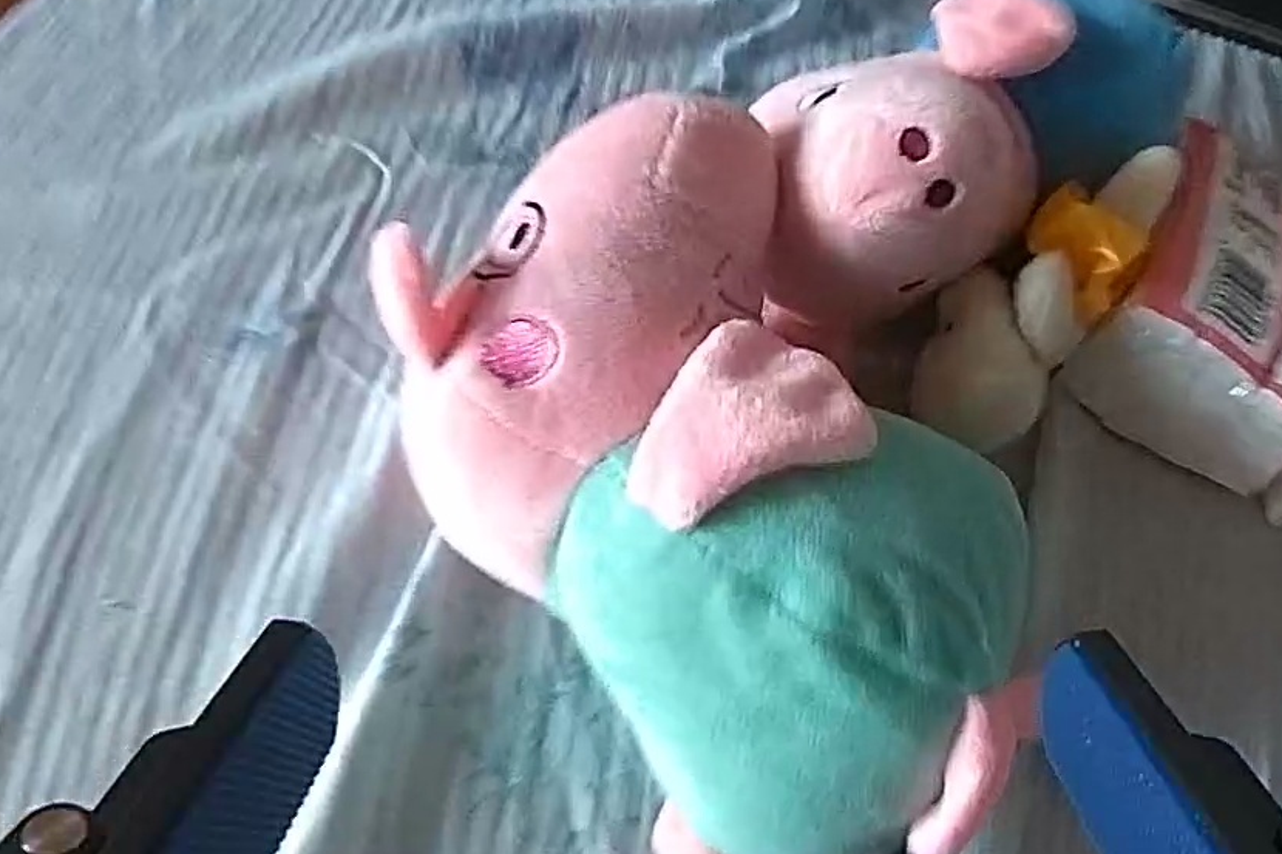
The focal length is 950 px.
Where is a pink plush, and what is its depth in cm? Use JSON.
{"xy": [902, 161], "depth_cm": 20.4}
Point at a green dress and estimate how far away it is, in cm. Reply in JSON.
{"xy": [791, 655], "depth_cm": 17.3}
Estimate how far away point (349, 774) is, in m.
0.218
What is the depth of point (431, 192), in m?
0.315
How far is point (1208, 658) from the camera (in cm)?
25.4
